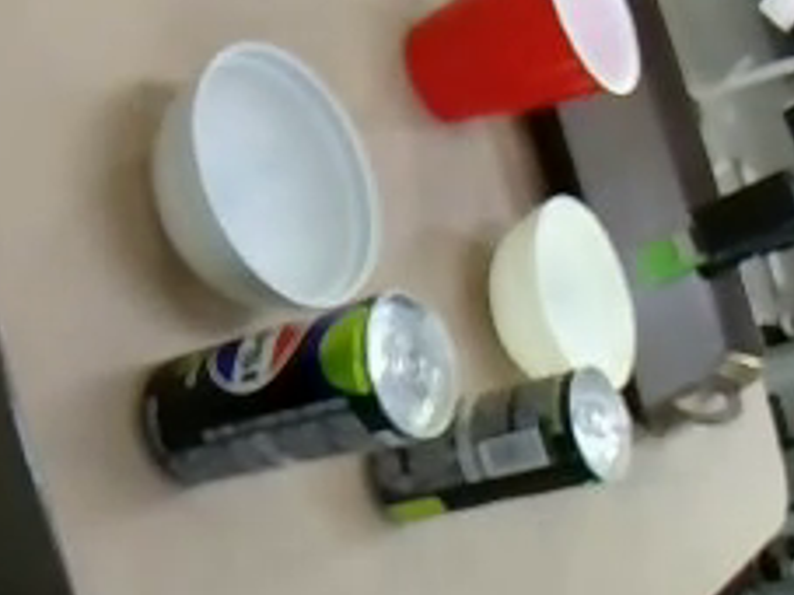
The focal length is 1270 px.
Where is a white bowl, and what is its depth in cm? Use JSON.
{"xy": [267, 208], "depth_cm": 56.9}
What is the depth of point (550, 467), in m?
0.56
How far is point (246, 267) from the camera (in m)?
0.52
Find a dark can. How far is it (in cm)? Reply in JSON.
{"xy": [362, 376], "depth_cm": 43.7}
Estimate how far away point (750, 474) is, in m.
1.18
